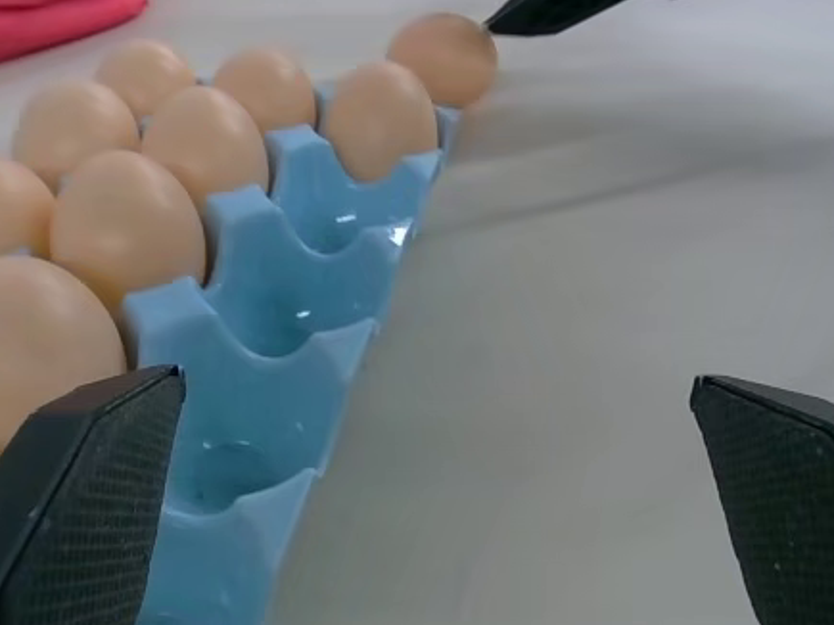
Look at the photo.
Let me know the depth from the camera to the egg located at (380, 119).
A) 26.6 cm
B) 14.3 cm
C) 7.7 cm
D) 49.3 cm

A

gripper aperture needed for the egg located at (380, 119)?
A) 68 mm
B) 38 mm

B

